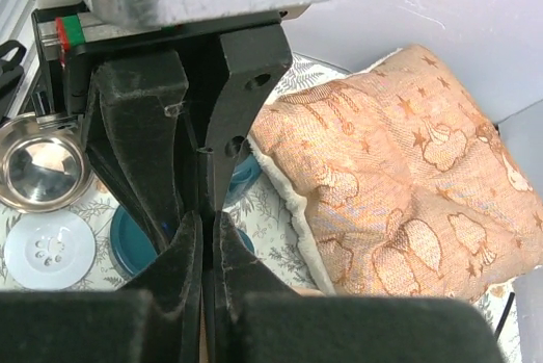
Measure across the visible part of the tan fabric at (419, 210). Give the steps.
Actual size: about 29.3 cm
Edge pixels: (347, 78), (467, 298)
Apparent size = sqrt((467 - 347)^2 + (298 - 78)^2) = 251 px
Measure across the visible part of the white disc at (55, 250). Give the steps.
Actual size: about 9.1 cm
Edge pixels: (4, 250), (94, 250)
Apparent size = 94 - 4 = 90 px
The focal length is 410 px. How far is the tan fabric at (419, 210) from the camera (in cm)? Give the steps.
Depth = focal length * actual size / apparent size = 410 * 29.3 / 251 = 47.9 cm
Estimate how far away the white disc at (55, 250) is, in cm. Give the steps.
Depth = focal length * actual size / apparent size = 410 * 9.1 / 90 = 41.5 cm
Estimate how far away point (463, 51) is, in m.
0.612
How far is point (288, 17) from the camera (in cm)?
12.3
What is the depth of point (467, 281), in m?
0.456
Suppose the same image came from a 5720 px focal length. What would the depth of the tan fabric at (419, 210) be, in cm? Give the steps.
Depth = focal length * actual size / apparent size = 5720 * 29.3 / 251 = 667.7 cm
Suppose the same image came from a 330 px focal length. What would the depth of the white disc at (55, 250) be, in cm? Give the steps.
Depth = focal length * actual size / apparent size = 330 * 9.1 / 90 = 33.4 cm
